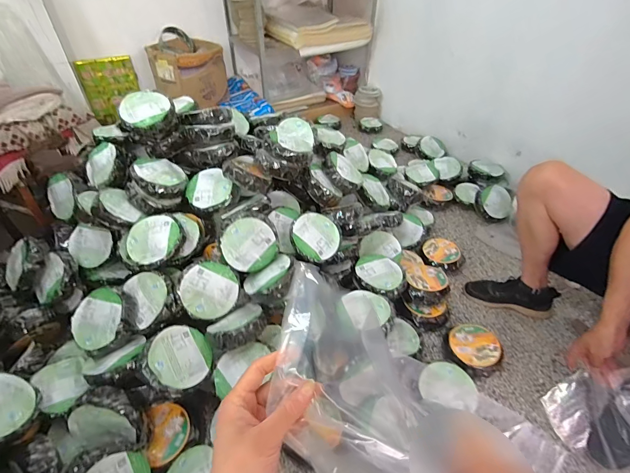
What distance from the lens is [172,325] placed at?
85.2cm

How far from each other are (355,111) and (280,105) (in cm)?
49.5

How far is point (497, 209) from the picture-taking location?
4.718 feet

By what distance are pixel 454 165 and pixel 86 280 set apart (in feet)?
5.146

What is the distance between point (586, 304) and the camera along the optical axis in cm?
114.1

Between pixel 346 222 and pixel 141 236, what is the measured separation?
62.0cm

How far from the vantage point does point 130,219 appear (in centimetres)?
98.1

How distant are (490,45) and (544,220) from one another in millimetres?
980

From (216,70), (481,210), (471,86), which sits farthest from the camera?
(216,70)

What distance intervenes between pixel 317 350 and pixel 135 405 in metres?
0.460

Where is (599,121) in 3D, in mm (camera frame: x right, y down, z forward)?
(1001, -406, 1183)

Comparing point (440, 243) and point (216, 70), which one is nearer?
point (440, 243)

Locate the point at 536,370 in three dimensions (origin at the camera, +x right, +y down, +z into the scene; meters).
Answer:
(0.652, 0.394, 0.991)

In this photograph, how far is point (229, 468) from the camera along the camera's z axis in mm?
267

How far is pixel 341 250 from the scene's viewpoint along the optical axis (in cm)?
110.1

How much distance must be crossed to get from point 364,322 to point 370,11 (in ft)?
6.171

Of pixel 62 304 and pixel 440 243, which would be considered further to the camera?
pixel 440 243

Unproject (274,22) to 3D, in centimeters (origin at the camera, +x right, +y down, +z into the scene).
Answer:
(-23.3, -121.3, 191.1)

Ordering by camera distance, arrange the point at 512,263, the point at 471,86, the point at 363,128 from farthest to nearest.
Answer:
the point at 363,128 → the point at 471,86 → the point at 512,263

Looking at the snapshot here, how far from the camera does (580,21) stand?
1.140 meters

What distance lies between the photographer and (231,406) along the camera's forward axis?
30.0 cm

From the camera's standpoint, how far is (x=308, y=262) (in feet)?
3.228
